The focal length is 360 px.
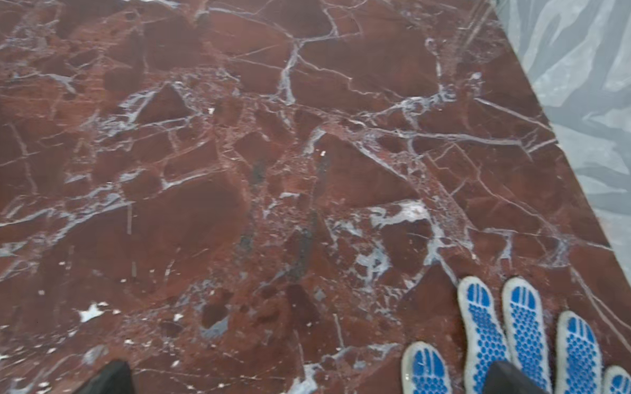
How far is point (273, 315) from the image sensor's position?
242mm

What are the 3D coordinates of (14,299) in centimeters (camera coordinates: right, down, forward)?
(-18.3, 5.8, 21.6)

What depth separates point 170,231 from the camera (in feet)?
0.830

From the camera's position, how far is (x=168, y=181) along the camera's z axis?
0.269m

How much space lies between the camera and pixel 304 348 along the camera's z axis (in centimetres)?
23.7

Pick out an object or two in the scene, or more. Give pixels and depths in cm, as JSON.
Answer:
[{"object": "table", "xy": [249, 100], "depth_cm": 31.7}, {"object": "blue-dotted glove", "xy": [523, 331], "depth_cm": 26.1}]

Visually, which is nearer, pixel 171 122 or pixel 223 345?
pixel 223 345

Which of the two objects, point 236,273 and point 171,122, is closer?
point 236,273

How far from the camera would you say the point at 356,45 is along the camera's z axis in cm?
37.5

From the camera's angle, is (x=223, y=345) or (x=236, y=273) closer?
(x=223, y=345)

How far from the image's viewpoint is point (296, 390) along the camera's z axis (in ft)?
0.742

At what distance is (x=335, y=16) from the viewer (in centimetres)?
39.0

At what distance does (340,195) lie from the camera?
0.292 m

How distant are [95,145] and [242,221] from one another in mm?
127

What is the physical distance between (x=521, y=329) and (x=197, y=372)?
22.0 cm

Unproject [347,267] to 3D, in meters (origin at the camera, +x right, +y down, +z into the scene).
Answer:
(0.023, 0.047, 0.267)

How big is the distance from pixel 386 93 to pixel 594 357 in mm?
251

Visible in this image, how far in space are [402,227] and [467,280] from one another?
0.058 m
